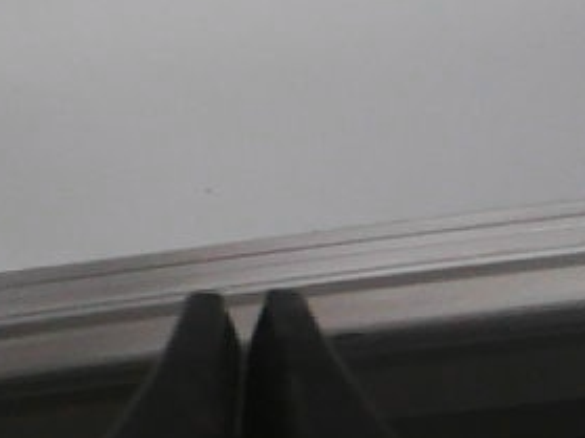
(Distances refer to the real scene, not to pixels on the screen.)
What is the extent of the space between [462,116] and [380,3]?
0.026m

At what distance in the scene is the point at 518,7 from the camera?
18.9 cm

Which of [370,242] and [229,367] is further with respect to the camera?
[370,242]

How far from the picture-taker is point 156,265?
192 mm

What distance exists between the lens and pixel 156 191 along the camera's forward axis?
19.3cm

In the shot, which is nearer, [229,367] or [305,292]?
[229,367]

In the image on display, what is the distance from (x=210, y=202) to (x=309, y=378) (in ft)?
0.329

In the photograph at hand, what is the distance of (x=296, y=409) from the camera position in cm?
9.0

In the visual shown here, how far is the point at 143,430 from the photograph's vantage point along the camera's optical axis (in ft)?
0.283

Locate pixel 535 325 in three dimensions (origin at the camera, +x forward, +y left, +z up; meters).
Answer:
(0.184, -0.041, -0.018)

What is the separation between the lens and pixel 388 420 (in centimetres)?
19.5

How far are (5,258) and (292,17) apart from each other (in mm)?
70

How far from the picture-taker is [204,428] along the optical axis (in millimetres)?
87

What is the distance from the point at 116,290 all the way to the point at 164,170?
2.3 centimetres

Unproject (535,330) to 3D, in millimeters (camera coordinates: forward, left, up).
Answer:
(184, -41, -18)

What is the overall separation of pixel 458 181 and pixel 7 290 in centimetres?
8.5

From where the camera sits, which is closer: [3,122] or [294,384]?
[294,384]

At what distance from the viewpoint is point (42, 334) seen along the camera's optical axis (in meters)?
0.190

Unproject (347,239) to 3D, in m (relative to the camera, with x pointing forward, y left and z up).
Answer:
(0.190, -0.010, -0.004)

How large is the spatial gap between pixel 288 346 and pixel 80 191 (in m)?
0.103

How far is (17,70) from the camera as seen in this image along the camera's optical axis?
195 mm
